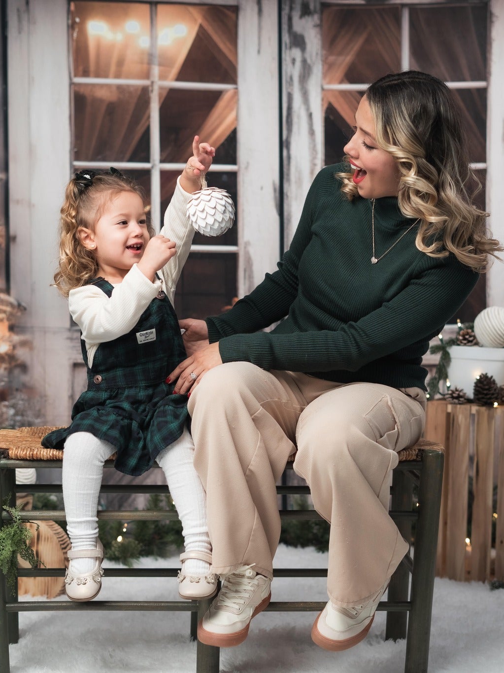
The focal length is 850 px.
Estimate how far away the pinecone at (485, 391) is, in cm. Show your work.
Edges: (485, 372), (485, 405)
True size ≈ 10.4 cm
Size in the image = 405 − 372 = 33 px
Depth = focal length × true size ÷ size in the image = 850 × 10.4 ÷ 33 = 267.9 cm
